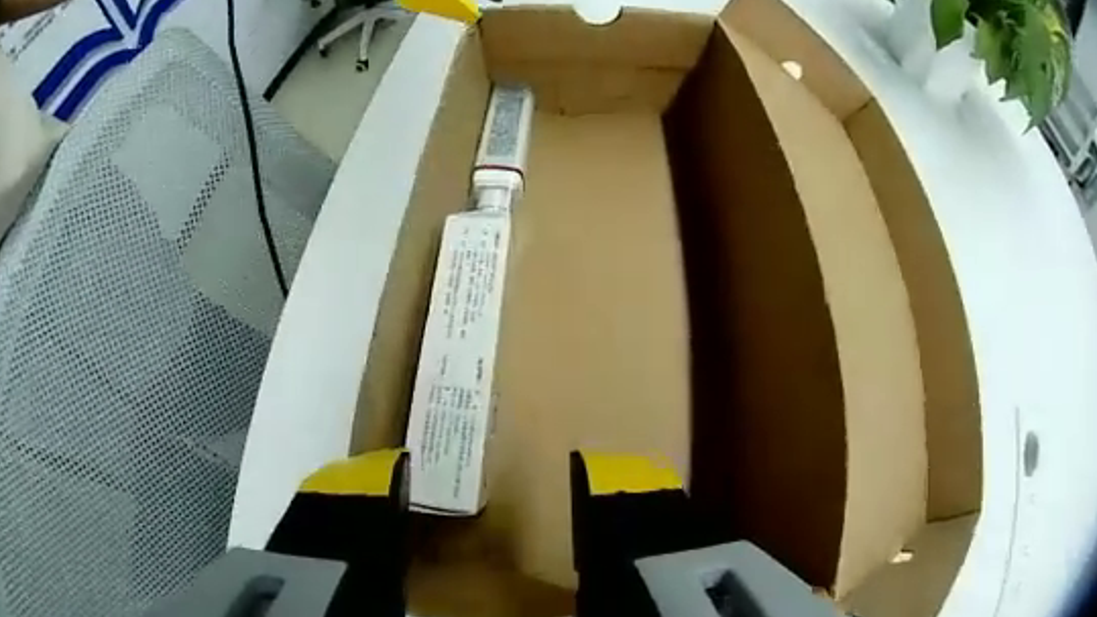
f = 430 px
> which direction in depth does the long white carton at pixel column 463, row 339 travel to get to the white tube: farther from the camera or closer to it?
Options: farther | closer
farther
> If the robot picked up the white tube, which way would it have to carry it in the image to reach the long white carton at pixel column 463, row 339, down or up?
Options: up | down
down
> is the long white carton at pixel column 463, row 339 less than 5 cm across
Options: No | Yes
Yes
